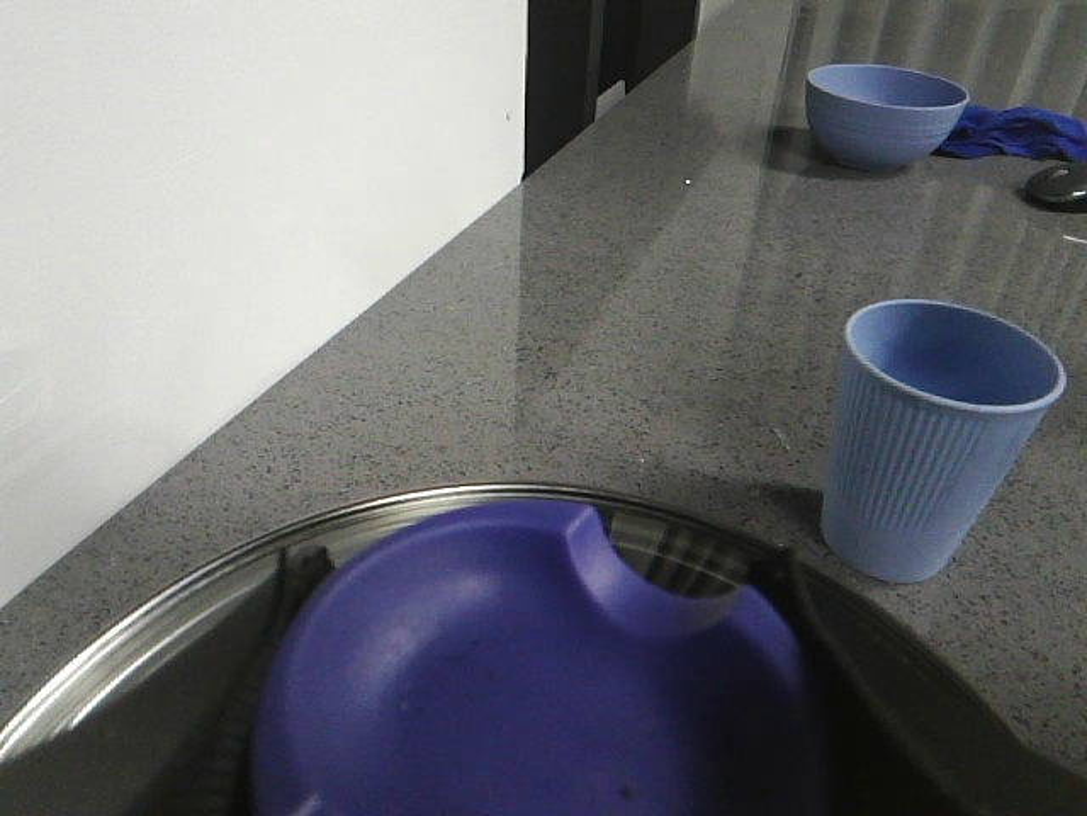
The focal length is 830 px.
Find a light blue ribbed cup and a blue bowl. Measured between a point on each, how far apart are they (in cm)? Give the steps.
Light blue ribbed cup: pixel (929, 417), depth: about 32.0 cm
Blue bowl: pixel (877, 118), depth: about 76.5 cm
Difference in the image plane: about 29.3 cm
Depth difference = 76.5 - 32.0 = 44.5 cm
Distance = sqrt(difference in the image plane^2 + depth difference^2) = sqrt(29.3^2 + 44.5^2) = 53.3 cm
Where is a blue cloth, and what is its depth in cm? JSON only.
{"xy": [1016, 131], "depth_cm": 88.0}
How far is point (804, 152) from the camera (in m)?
0.861
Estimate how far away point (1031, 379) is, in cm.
34.4
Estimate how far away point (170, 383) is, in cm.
39.8
